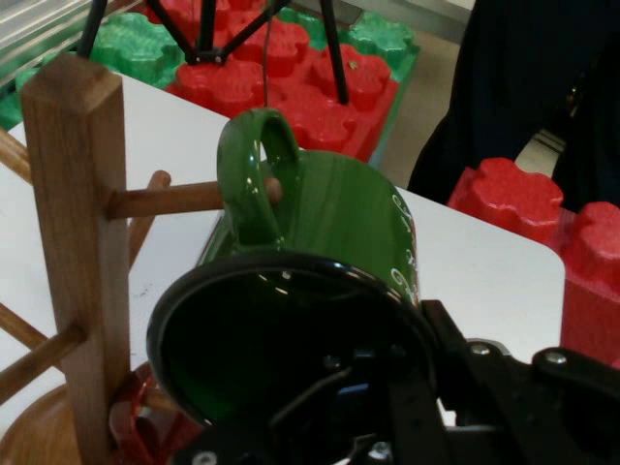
Guess how far the surface at column 449, row 273 is from the lens. In centimetres, please. Round it. Leave out the unit.
=> 61
need distance the surface at column 74, row 127 to the surface at column 6, row 56
In centimetres, please. Round it. Leave out the unit.
=> 65
Estimate, in the real 3D scene, the distance from the surface at column 14, row 141 to the surface at column 604, row 30. In centimetres, please. Round it. Leave out the unit.
=> 82
From the camera, how far is the surface at column 6, row 56 in centimetres? Round it. Leave out the unit.
=> 71
Please tell me whether the surface at column 14, row 141 or the surface at column 604, row 30 is farther from the camera.
=> surface at column 604, row 30
hey which is further back, the surface at column 74, row 127 or the surface at column 524, row 356
=> surface at column 524, row 356
what depth is the surface at column 526, row 246 at
In centimetres, please. Round it. Leave out the unit.
=> 66
